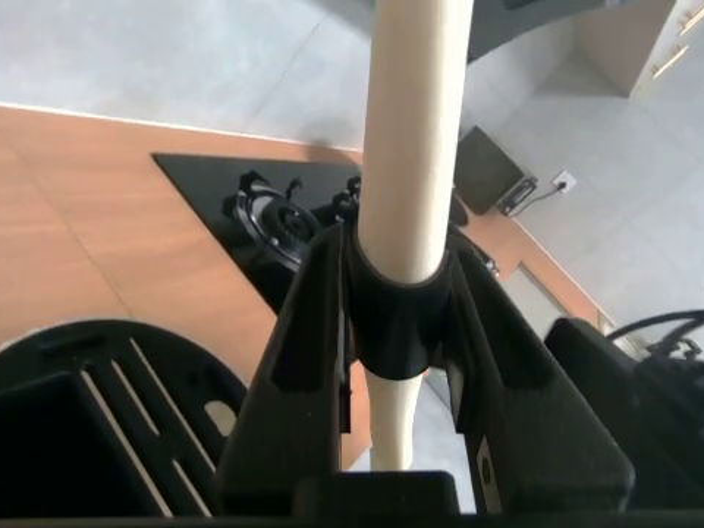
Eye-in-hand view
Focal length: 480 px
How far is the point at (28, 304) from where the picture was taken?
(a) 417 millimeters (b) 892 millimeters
a
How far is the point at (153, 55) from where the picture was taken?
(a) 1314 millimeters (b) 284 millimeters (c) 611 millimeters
c
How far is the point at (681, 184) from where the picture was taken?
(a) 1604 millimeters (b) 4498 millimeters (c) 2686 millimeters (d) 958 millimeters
a
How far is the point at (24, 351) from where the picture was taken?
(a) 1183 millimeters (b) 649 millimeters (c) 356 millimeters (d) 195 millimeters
d
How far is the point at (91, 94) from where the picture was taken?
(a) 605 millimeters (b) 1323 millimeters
a
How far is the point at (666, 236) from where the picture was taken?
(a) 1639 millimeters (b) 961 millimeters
a
